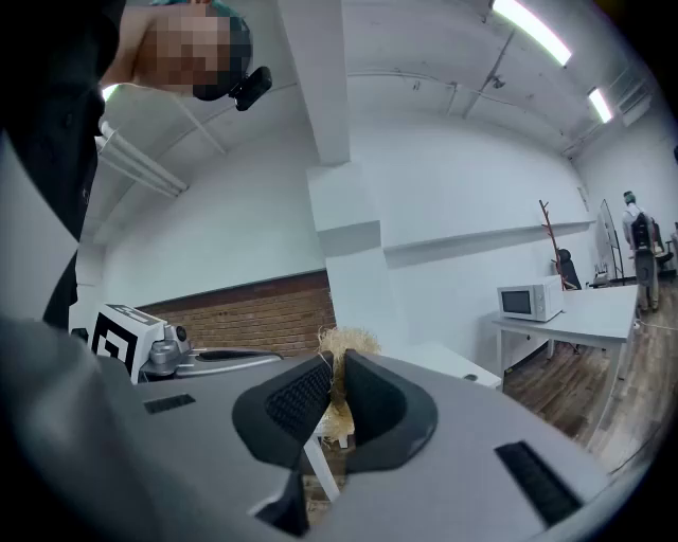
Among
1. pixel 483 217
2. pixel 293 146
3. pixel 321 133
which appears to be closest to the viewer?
pixel 321 133

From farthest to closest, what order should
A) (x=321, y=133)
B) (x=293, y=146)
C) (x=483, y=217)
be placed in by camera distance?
(x=293, y=146)
(x=483, y=217)
(x=321, y=133)

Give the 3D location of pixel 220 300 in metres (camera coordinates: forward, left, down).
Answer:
(1.291, 1.114, 0.274)

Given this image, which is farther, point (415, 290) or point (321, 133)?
point (415, 290)

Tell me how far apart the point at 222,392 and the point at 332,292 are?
1.023 m

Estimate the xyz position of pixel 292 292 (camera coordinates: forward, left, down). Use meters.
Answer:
(1.272, 0.381, 0.178)

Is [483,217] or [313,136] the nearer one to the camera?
[483,217]

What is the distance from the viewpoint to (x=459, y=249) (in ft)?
4.011

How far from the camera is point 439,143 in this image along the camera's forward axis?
4.073ft

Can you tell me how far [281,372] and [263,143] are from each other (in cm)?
210.0

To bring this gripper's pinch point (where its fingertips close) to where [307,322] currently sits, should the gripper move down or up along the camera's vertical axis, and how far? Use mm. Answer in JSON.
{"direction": "down", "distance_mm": 361}

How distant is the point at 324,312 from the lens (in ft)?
4.080

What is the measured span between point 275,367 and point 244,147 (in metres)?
2.222

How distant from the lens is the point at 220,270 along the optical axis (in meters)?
1.190

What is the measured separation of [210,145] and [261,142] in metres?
0.679

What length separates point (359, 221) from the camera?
954 mm

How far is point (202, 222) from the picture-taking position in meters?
1.279

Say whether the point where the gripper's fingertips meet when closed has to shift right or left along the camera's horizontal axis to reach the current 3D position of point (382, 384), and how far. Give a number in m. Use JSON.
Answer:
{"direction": "right", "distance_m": 0.029}

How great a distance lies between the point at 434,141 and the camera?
1.246m

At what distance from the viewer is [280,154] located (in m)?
1.324

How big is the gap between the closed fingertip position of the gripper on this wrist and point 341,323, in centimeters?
97.2

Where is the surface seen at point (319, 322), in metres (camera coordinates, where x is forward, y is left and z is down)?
(1.235, 0.161, 0.410)

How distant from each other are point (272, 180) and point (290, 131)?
69.1cm

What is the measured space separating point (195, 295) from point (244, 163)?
146.4 cm

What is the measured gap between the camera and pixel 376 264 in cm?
106.6

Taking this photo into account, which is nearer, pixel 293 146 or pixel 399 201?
pixel 399 201

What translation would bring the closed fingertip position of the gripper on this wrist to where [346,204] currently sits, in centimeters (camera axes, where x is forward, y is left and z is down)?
(87.0, -5.4, -47.6)
